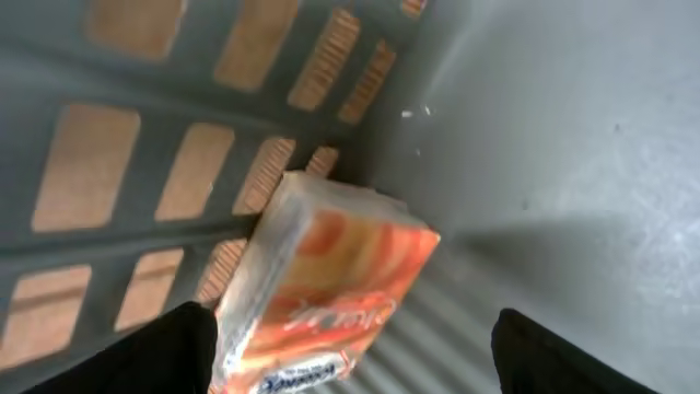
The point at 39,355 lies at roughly 3 inches from the camera.
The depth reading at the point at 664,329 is 4 inches.
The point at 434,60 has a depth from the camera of 5 inches.
